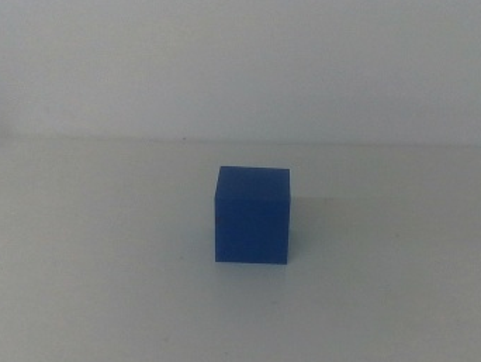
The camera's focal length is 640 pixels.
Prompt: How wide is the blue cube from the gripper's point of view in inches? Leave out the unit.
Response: 1.9

